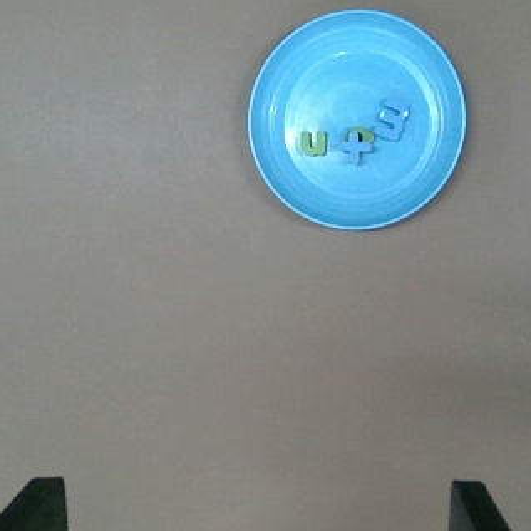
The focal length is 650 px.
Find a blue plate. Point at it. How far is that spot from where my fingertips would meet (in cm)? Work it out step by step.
Where the fingertips would meet: pixel (257, 517), depth ≈ 16.4 cm
Blue plate: pixel (357, 97), depth ≈ 61.3 cm
Ahead = object depth - fingertip depth = 61.3 - 16.4 = 44.9 cm
Right of the fingertips ≈ 6.6 cm
Down from the fingertips ≈ -22.6 cm
Distance = sqrt(ahead^2 + right^2 + down^2) = sqrt(44.9^2 + 6.6^2 + (-22.6)^2) = 50.7 cm
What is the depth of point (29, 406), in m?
0.68
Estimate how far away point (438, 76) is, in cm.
59.4
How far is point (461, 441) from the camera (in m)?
0.65
